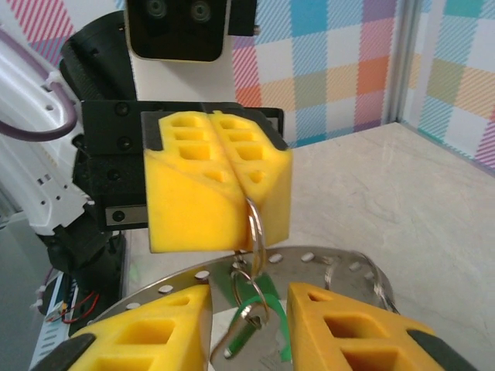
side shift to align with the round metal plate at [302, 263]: 0.7 inches to the right
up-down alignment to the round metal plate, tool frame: 0.1 inches up
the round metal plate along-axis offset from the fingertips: 0.6 inches
